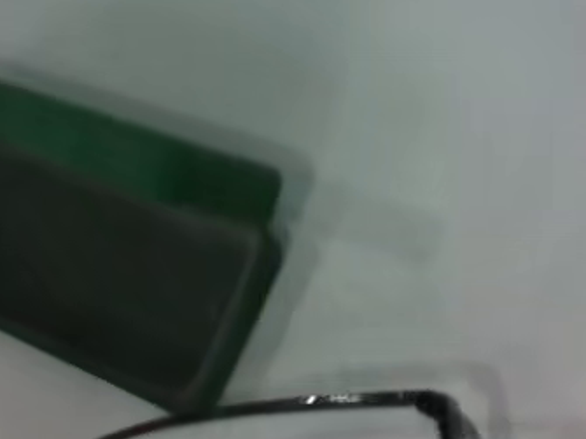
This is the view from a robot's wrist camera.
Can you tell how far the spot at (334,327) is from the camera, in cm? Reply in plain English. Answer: The distance from the camera to the spot at (334,327) is 33.3 centimetres.
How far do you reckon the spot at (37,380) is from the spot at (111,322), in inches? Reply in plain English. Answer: Measured point to point, the spot at (37,380) and the spot at (111,322) are 1.4 inches apart.
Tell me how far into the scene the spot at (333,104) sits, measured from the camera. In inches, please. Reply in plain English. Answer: In camera coordinates, the spot at (333,104) has a depth of 14.1 inches.
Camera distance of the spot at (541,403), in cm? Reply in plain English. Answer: From the lens, the spot at (541,403) is about 30.8 centimetres away.
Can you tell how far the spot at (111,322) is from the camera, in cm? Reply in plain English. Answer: From where the picture was taken, the spot at (111,322) is about 34.7 centimetres away.
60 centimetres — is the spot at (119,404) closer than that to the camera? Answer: yes
